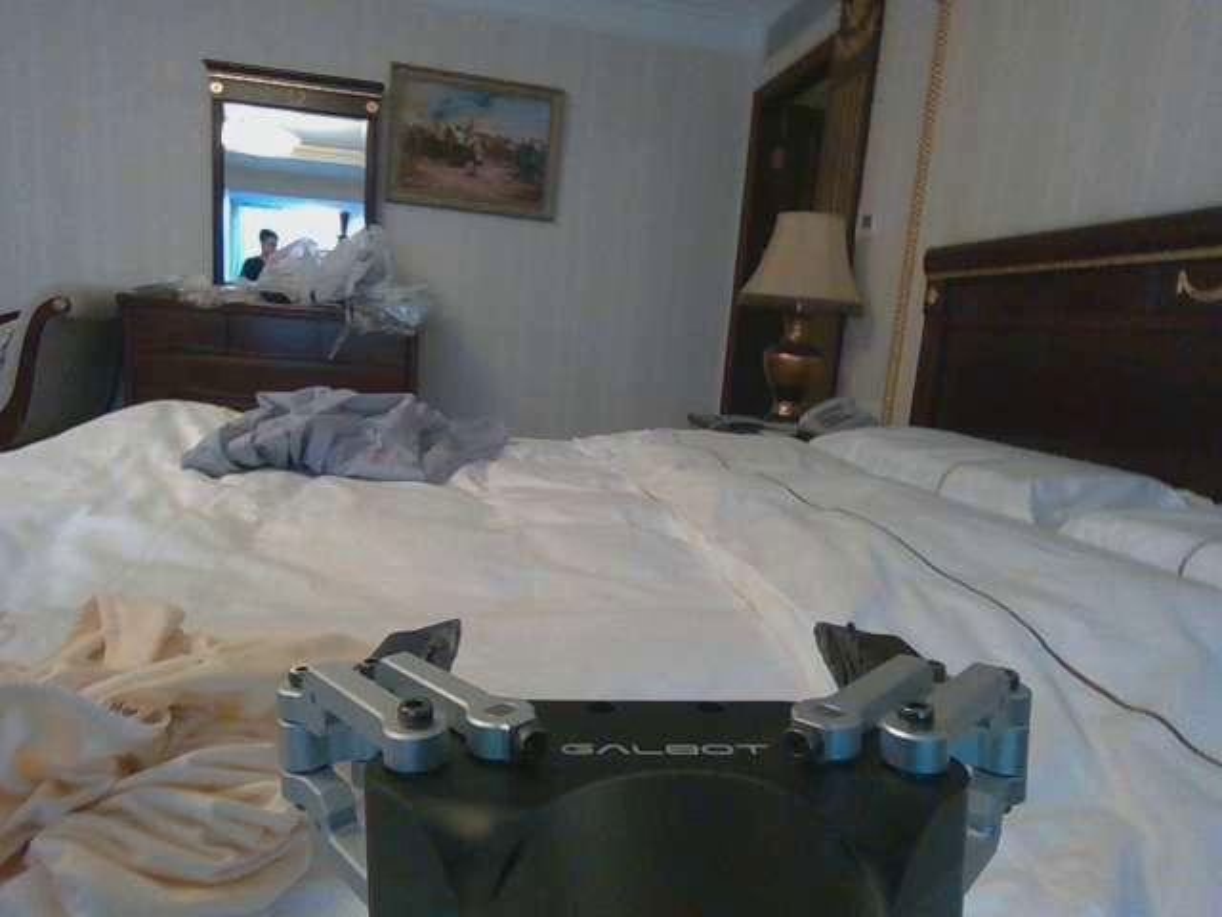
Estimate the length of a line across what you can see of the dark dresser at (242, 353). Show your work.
Real size ≈ 114.9 cm
Edges: (125, 349), (417, 359)
Apparent size = √((417 − 125)² + (359 − 349)²) = 292 px
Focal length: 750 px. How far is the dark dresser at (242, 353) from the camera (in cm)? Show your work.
Distance from the camera = focal length × real size ÷ apparent size = 750 × 114.9 ÷ 292 = 295.1 cm
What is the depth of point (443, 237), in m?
3.611
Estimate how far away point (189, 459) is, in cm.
114.9
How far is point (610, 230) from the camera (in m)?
3.761
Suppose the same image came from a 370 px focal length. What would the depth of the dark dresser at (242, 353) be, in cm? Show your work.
Distance from the camera = focal length × real size ÷ apparent size = 370 × 114.9 ÷ 292 = 145.6 cm
